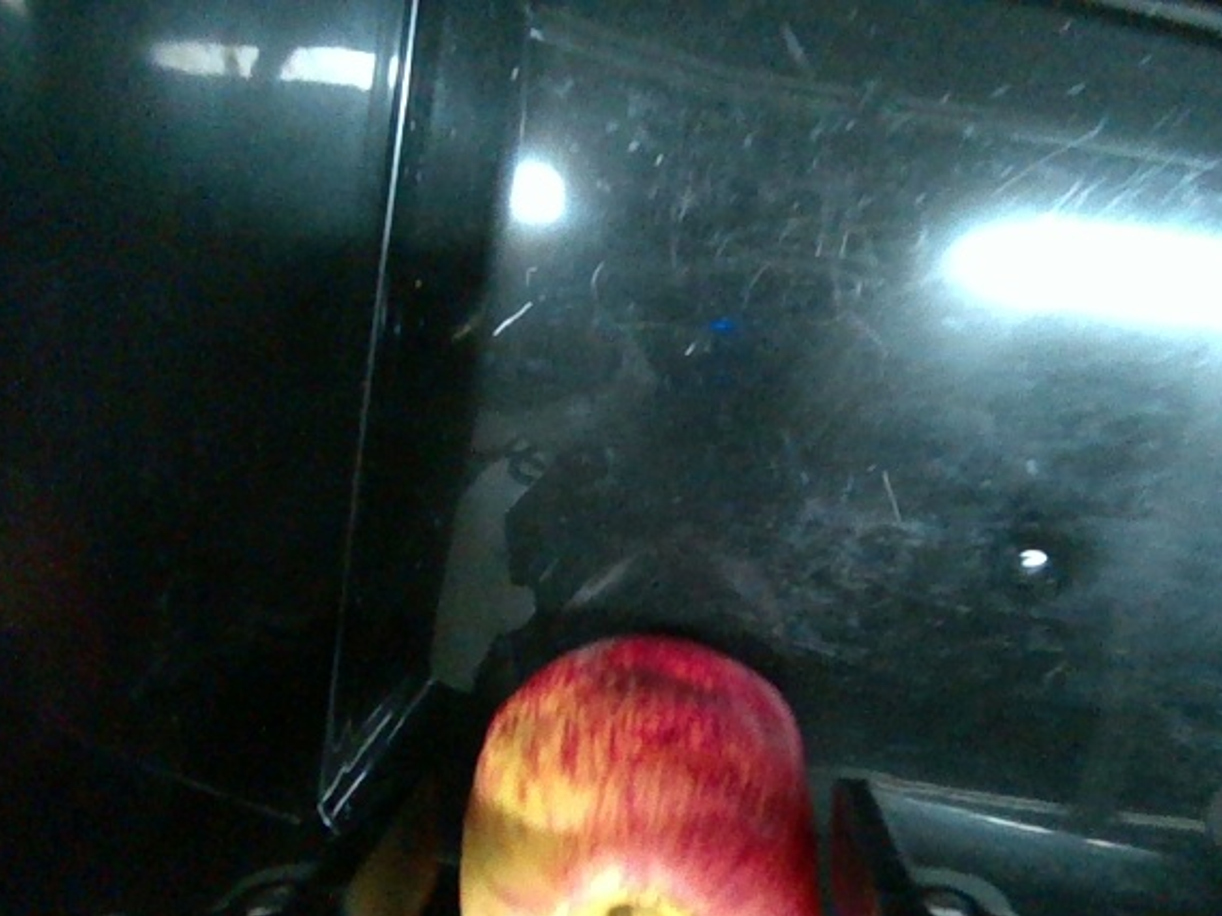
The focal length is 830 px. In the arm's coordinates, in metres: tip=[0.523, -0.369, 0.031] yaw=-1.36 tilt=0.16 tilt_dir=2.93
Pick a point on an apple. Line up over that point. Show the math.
Apple: pixel (638, 831)
Going straight down, the gripper lands at: (631, 836)
Gap right in the picture ≈ 0.006 m
Gap up in the picture ≈ 0.022 m
Picture right, in the arm's axes = (cos(yaw), sin(yaw)) = (cos(-1.36), sin(-1.36)) = (0.209, -0.978)
Picture up, in the arm's axes = (-sin(yaw), cos(yaw)) = (0.978, 0.209)
Move = gap right × picture right + gap up × picture up = 0.006 × (0.209, -0.978) + 0.022 × (0.978, 0.209) = (0.023, -0.001) m
New position = tip + move = (0.523, -0.369) + (0.023, -0.001) = (0.546, -0.370) m
Length of the move = √(0.023² + (-0.001)²) = 0.023 m
Lined up already (within 0.02 m)? 0.023 ≥ 0.02, so no
